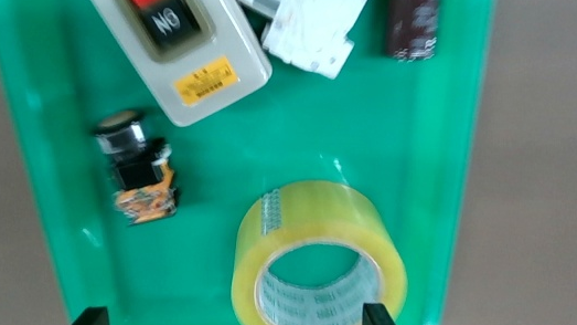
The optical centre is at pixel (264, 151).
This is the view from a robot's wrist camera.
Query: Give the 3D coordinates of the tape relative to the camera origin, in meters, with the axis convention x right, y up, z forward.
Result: 0.027, -0.118, 0.299
